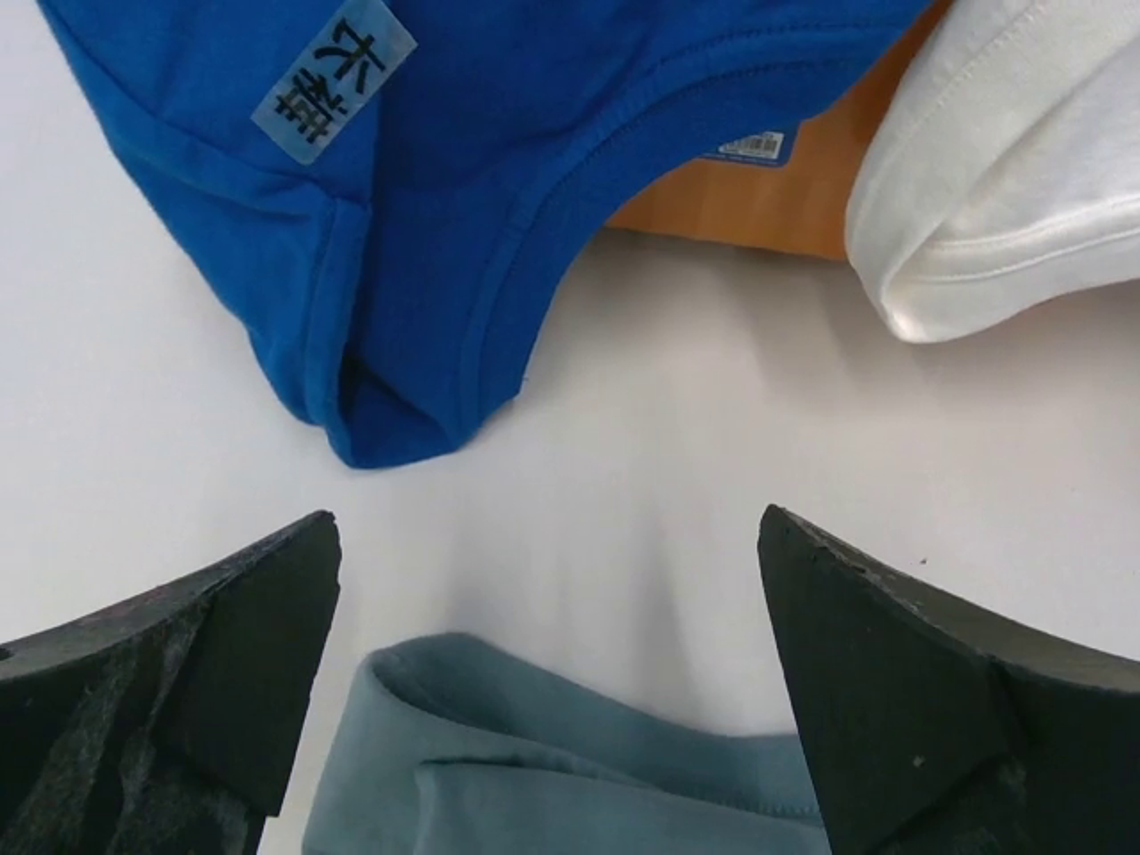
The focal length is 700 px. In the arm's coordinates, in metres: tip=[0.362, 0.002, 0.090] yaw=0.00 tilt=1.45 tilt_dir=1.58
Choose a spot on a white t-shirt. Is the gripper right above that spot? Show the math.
White t-shirt: pixel (1014, 179)
Where the gripper would land: (560, 636)
Offset right in the picture ≈ 0.112 m
Offset up in the picture ≈ 0.079 m
Picture right, in the arm's axes = (cos(yaw), sin(yaw)) = (cos(0.00), sin(0.00)) = (1.000, 0.000)
Picture up, in the arm's axes = (-sin(yaw), cos(yaw)) = (0.000, 1.000)
Move = offset right * picture right + offset up * picture up = 0.112 * (1.000, 0.000) + 0.079 * (0.000, 1.000) = (0.112, 0.079) m
New position = tip + move = (0.362, 0.002) + (0.112, 0.079) = (0.474, 0.081) m
Distance to move = sqrt(0.112^2 + 0.079^2) = 0.137 m
Lined up (within 0.02 m)? 0.137 >= 0.02, so no
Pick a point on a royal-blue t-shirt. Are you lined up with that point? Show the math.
Royal-blue t-shirt: pixel (444, 179)
Where the gripper would land: (560, 636)
Offset right in the picture ≈ -0.028 m
Offset up in the picture ≈ 0.084 m
Picture right, in the arm's axes = (cos(yaw), sin(yaw)) = (cos(0.00), sin(0.00)) = (1.000, 0.000)
Picture up, in the arm's axes = (-sin(yaw), cos(yaw)) = (0.000, 1.000)
Move = offset right * picture right + offset up * picture up = -0.028 * (1.000, 0.000) + 0.084 * (0.000, 1.000) = (-0.028, 0.084) m
New position = tip + move = (0.362, 0.002) + (-0.028, 0.084) = (0.334, 0.086) m
Distance to move = sqrt((-0.028)^2 + 0.084^2) = 0.089 m
Lined up (within 0.02 m)? 0.089 >= 0.02, so no
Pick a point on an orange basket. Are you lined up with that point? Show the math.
Orange basket: pixel (766, 205)
Where the gripper would land: (560, 636)
Offset right in the picture ≈ 0.070 m
Offset up in the picture ≈ 0.130 m
Picture right, in the arm's axes = (cos(yaw), sin(yaw)) = (cos(0.00), sin(0.00)) = (1.000, 0.000)
Picture up, in the arm's axes = (-sin(yaw), cos(yaw)) = (0.000, 1.000)
Move = offset right * picture right + offset up * picture up = 0.070 * (1.000, 0.000) + 0.130 * (0.000, 1.000) = (0.070, 0.130) m
New position = tip + move = (0.362, 0.002) + (0.070, 0.130) = (0.432, 0.132) m
Distance to move = sqrt(0.070^2 + 0.130^2) = 0.148 m
Lined up (within 0.02 m)? 0.148 >= 0.02, so no
